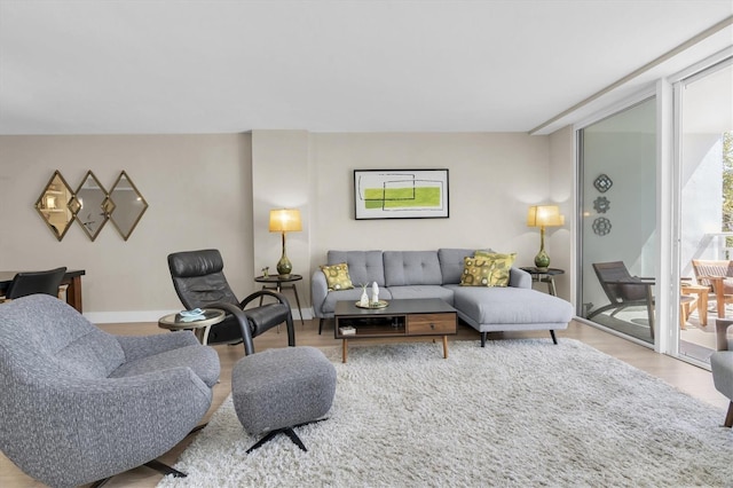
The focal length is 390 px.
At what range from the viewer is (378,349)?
3701 mm

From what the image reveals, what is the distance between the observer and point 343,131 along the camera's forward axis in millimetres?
5227

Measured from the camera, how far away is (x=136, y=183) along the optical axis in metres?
5.15

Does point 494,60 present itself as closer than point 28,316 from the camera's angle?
No

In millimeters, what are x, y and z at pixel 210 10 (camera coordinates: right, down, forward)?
(-953, -1420, 2375)

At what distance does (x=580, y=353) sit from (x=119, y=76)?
468 centimetres

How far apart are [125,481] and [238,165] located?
4.07m

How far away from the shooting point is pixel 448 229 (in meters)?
5.41

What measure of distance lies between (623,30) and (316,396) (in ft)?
10.3

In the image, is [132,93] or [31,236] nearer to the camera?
[132,93]

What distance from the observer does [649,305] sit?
3682mm

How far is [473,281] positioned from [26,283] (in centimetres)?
450

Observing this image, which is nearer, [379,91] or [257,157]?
[379,91]

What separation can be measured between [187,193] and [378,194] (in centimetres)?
256

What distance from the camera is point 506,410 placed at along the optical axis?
2.44 m

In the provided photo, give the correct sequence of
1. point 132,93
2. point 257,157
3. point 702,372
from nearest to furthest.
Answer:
point 702,372 < point 132,93 < point 257,157

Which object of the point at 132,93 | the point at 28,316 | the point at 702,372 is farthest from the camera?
the point at 132,93

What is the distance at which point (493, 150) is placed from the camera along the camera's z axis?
214 inches

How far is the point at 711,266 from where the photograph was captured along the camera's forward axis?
3.15 metres

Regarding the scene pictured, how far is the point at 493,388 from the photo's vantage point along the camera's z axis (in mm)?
2771

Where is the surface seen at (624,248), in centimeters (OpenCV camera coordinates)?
(268, 4, 405)

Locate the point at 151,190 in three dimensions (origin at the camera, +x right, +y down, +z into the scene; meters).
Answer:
(-2.85, -0.71, 5.17)

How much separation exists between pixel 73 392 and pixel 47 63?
282 centimetres
